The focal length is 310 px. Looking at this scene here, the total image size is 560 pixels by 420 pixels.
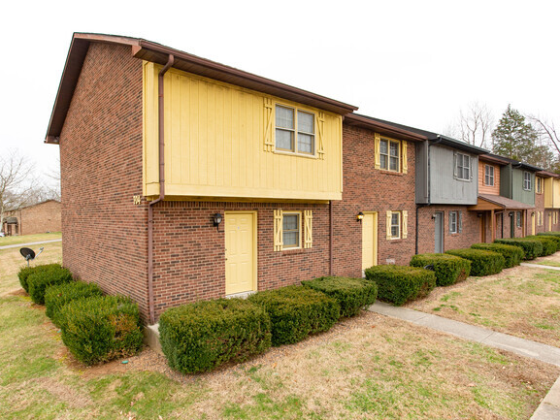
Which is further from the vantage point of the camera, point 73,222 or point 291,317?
point 73,222

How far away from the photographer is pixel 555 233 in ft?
74.8

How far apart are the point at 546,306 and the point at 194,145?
9671 millimetres

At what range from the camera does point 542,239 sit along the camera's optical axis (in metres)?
18.2

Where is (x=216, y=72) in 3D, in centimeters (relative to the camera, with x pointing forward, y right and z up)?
(634, -126, 277)

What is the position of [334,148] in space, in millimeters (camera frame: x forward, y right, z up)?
(8959, 1558, 1747)

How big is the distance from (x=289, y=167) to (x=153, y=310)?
4428 millimetres

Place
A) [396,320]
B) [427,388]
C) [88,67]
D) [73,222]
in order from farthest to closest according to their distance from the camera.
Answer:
[73,222], [88,67], [396,320], [427,388]

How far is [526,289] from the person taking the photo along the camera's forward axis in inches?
393

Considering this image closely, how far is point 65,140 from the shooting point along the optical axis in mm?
11220

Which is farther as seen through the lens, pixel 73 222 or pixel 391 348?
pixel 73 222

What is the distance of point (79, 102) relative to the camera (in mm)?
9624

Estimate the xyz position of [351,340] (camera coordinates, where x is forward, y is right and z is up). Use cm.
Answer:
(612, 141, -256)

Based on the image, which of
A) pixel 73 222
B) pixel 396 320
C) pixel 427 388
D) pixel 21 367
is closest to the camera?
pixel 427 388

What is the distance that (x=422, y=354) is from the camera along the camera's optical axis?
5.46 meters

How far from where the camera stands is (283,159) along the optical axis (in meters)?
7.78

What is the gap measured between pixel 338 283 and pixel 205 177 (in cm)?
409

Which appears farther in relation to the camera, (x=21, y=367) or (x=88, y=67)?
(x=88, y=67)

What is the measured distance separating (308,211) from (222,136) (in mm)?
3482

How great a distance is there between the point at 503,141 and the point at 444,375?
186 feet

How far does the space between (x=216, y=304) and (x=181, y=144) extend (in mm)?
3154

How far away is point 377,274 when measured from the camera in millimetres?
8781

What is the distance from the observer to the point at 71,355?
5.86 m
